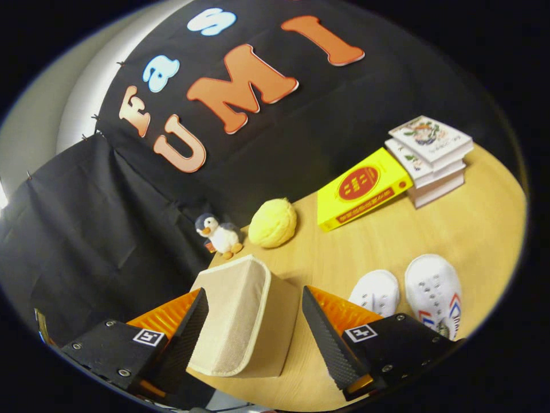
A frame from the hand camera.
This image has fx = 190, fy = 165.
The depth of the point at (x=337, y=260) is 40 cm.
As for the point at (x=183, y=265) and the point at (x=408, y=272), the farther away is the point at (x=183, y=265).
The point at (x=409, y=263) lies at roughly 26 cm from the camera.
Looking through the camera, the point at (x=105, y=192) is about 82 cm away.
The camera is separated from the point at (x=160, y=335) by 6 cm.
The straight-line distance between the point at (x=393, y=237) and the point at (x=160, y=335) is 41 cm.
The point at (x=393, y=237) has a depth from the camera of 34 cm.
In the real scene, the point at (x=408, y=272) and the point at (x=409, y=263) are separated by 4 cm, point to point.
